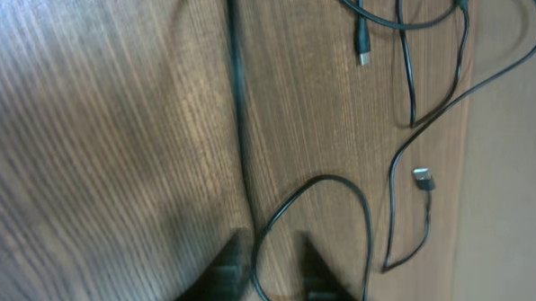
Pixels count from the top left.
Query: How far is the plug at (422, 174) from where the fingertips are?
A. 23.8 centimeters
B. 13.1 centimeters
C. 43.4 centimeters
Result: A
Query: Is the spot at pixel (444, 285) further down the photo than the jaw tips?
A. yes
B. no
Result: A
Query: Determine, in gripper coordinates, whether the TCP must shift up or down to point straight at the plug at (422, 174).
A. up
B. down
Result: B
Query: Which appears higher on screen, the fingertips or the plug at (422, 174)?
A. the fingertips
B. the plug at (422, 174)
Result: B
